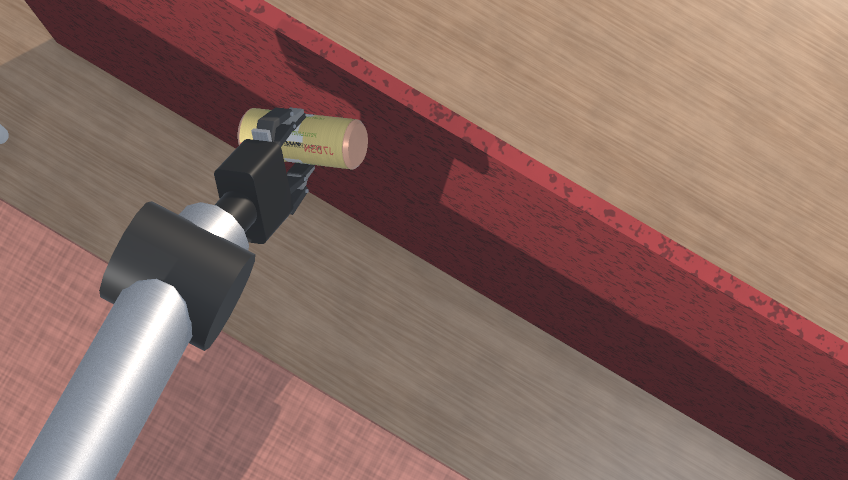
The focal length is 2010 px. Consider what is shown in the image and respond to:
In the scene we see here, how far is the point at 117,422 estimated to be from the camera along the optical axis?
182.2 cm

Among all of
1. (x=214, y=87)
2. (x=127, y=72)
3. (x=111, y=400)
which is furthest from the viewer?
(x=127, y=72)

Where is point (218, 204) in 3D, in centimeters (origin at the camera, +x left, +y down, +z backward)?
(20.6, -3.6, -201.4)

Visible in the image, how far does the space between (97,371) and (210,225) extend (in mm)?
199

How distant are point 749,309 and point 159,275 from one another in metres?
0.595

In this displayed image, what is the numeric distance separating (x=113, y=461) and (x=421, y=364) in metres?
1.406

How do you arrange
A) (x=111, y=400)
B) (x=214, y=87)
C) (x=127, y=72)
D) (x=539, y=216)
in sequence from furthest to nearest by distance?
(x=127, y=72), (x=214, y=87), (x=539, y=216), (x=111, y=400)

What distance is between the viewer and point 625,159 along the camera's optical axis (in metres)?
3.240

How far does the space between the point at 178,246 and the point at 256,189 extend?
143 mm

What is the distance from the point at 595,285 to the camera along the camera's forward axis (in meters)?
2.455

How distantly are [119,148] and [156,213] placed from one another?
133.4 centimetres

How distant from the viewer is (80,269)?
232.2 cm

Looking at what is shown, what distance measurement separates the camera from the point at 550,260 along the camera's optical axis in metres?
2.470

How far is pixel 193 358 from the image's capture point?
7.579ft

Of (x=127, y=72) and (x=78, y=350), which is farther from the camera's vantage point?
(x=127, y=72)

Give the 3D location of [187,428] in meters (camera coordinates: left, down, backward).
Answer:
(0.271, 0.216, -2.300)

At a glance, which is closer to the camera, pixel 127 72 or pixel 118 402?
pixel 118 402

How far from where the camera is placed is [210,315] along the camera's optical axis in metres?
1.899

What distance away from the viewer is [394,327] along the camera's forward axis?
10.506 feet

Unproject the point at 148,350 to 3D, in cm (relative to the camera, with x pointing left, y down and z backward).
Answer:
(25.6, 10.2, -186.2)

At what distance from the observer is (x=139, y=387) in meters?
1.846

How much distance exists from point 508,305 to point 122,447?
4.549 ft
